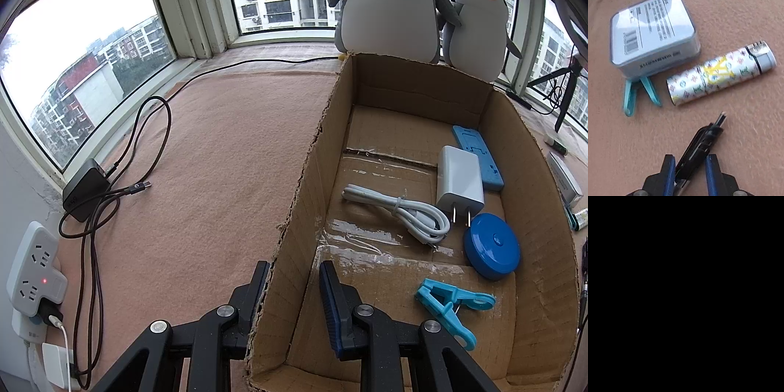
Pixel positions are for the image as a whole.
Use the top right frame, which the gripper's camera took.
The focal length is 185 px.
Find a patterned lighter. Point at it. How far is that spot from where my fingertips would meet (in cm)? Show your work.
Where the fingertips would meet: pixel (691, 163), depth ≈ 12.9 cm
Patterned lighter: pixel (721, 75), depth ≈ 12.7 cm
Ahead = object depth - fingertip depth = 12.7 - 12.9 = -0.2 cm
Right of the fingertips ≈ 2.1 cm
Down from the fingertips ≈ -6.3 cm
Total distance = sqrt(ahead^2 + right^2 + down^2) = sqrt((-0.2)^2 + 2.1^2 + (-6.3)^2) = 6.6 cm
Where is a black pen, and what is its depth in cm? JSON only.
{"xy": [703, 141], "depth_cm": 12.4}
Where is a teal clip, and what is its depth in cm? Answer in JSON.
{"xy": [629, 98], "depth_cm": 14.6}
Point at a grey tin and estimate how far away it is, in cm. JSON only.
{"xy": [653, 34], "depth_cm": 12.8}
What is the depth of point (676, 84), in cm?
13.6
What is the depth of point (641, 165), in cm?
14.6
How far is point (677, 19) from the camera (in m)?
0.13
